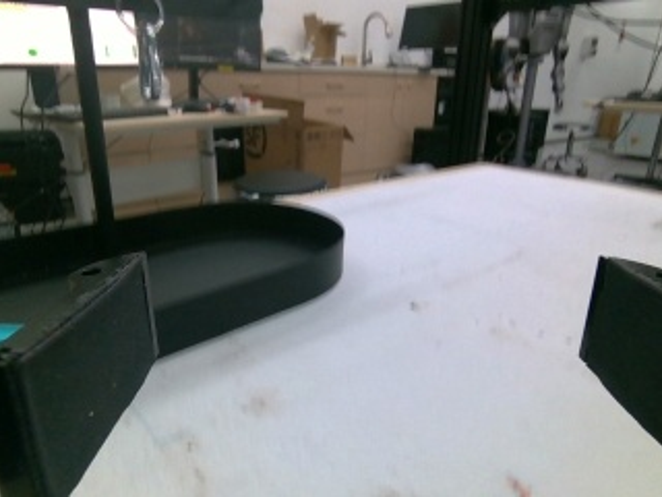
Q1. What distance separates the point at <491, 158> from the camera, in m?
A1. 3.846 metres

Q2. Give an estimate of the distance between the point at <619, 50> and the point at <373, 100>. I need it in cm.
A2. 249.9 centimetres

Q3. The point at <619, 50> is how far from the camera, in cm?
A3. 401.5 centimetres

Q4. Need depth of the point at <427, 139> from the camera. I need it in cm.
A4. 341.8 centimetres

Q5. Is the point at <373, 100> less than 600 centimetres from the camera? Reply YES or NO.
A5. YES

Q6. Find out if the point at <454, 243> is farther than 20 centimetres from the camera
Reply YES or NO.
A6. YES

